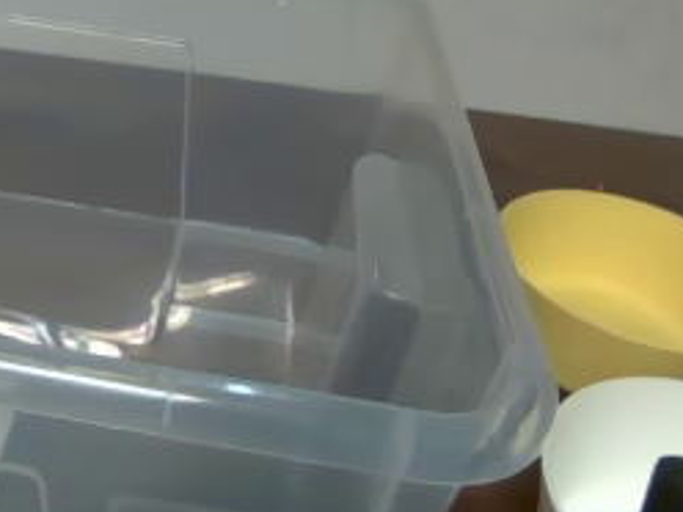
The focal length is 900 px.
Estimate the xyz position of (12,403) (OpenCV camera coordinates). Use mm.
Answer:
(-61, 28, 161)

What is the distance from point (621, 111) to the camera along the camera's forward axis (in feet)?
1.98

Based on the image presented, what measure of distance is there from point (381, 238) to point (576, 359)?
4.78 inches

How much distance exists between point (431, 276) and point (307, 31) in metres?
0.13

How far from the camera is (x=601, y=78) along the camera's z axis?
1.927ft

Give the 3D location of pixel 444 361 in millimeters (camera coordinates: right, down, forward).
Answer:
(26, 27, 241)

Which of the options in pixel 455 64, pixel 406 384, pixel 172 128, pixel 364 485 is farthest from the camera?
pixel 455 64

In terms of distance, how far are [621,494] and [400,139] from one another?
0.486 ft

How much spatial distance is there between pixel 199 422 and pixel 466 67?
17.75 inches

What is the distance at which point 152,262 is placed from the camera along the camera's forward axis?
15.65 inches

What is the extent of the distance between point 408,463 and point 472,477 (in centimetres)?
1.2

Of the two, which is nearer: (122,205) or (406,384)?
(406,384)

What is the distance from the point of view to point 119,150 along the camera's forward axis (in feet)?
1.27

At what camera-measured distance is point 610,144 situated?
0.61 meters

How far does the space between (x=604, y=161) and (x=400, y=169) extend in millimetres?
304

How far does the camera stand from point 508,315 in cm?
21.3

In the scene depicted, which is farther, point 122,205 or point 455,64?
point 455,64

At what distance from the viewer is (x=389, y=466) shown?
6.79 inches

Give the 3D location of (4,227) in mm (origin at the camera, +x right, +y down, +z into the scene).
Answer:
(-158, -13, 400)

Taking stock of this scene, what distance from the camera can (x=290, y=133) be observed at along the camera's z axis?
1.249 ft

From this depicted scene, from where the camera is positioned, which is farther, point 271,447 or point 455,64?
point 455,64

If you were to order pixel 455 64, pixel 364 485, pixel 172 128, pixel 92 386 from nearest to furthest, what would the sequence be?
pixel 92 386 → pixel 364 485 → pixel 172 128 → pixel 455 64

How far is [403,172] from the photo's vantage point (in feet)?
1.03
